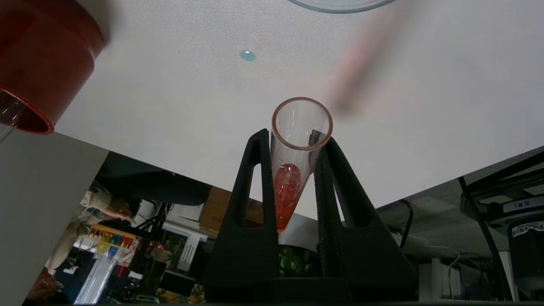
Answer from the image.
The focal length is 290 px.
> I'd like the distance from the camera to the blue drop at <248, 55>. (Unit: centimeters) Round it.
Roughly 23 centimeters from the viewpoint.
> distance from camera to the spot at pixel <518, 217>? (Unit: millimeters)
About 305 millimeters.
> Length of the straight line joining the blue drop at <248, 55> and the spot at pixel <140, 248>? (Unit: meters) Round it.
I get 2.12 meters.
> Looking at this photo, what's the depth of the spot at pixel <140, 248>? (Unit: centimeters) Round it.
Estimated at 200 centimeters.
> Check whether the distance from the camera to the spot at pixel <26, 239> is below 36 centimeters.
no
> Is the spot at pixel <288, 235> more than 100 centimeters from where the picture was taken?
yes
